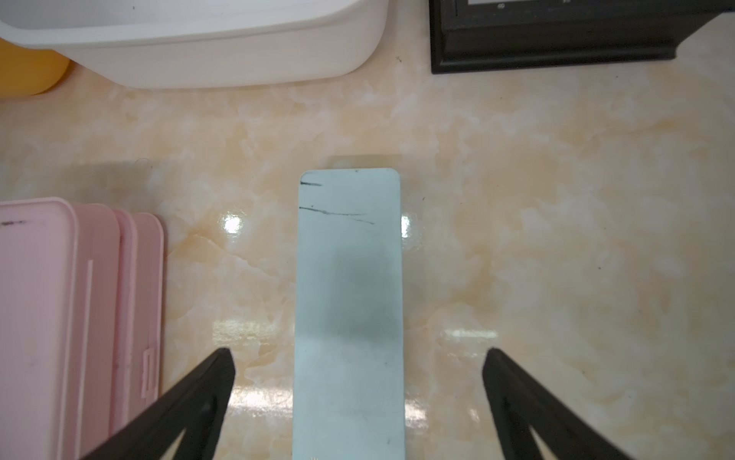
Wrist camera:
which nearer the spot at (244,240) vs the spot at (379,386) - The spot at (379,386)
pixel of the light blue pencil case - (350,279)
